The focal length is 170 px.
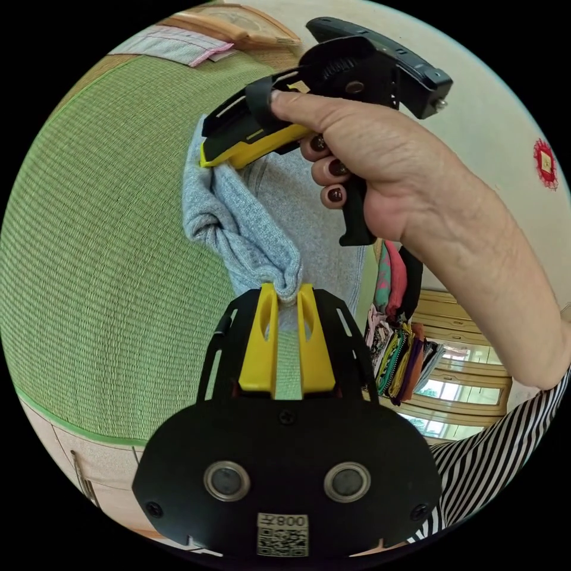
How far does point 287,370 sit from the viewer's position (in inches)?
9.57

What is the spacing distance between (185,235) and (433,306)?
142.9cm

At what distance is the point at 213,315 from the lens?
0.156 metres

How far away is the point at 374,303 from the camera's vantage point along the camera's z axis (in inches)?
25.95

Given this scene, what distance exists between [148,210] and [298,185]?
18.6 centimetres

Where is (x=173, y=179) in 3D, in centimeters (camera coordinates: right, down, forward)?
(-10.1, -9.8, 10.7)

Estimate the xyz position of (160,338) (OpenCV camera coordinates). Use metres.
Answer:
(-0.111, 0.040, 0.117)

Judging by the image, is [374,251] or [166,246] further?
[374,251]

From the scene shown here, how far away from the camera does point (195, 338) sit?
0.470 feet

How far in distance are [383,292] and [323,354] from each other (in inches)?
26.21

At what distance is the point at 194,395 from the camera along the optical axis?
14.2 centimetres

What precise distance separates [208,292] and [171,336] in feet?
0.179

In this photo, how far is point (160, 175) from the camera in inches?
3.81

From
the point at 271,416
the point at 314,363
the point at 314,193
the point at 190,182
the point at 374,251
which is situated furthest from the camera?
the point at 374,251

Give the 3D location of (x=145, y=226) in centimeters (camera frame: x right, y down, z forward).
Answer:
(-11.5, -5.2, 9.9)

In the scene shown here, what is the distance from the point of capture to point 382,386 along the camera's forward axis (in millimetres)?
505

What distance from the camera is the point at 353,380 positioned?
63 mm

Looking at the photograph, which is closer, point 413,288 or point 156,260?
point 156,260

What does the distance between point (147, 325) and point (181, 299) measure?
0.038m

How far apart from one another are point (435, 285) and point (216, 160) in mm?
1431

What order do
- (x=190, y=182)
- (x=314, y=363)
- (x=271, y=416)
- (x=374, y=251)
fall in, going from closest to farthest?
1. (x=271, y=416)
2. (x=314, y=363)
3. (x=190, y=182)
4. (x=374, y=251)

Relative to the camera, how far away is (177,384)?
0.127 metres

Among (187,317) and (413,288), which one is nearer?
(187,317)
